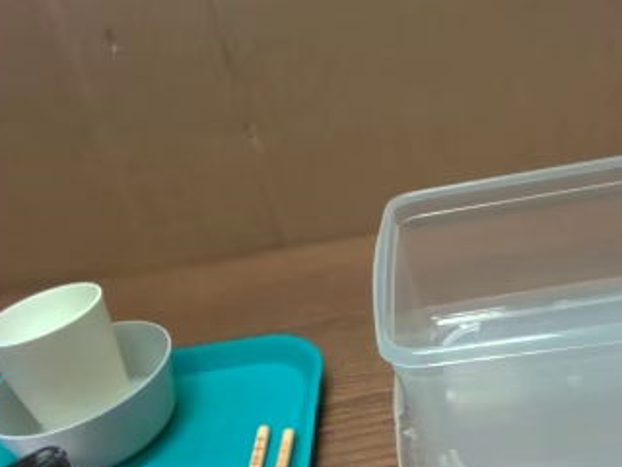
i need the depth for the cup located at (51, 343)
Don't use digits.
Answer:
Fifteen inches.
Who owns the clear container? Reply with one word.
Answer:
Unknown
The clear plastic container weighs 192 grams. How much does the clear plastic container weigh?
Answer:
The clear plastic container weighs 192 grams.
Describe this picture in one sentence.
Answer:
A pale cup sits tilted in a light grey bowl on a teal tray with the ends of two light wooden sticks showing, next to a clear plastic container on a brown wood-look surface.
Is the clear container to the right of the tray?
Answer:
Yes, it's to the right.
